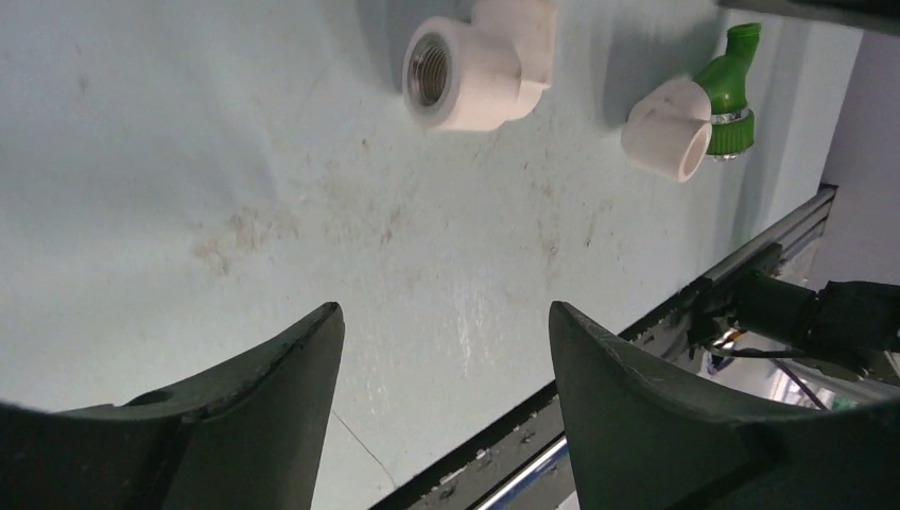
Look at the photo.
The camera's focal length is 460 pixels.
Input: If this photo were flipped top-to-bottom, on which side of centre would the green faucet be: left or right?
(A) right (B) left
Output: (A) right
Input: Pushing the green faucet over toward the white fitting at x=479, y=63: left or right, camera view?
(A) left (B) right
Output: (A) left
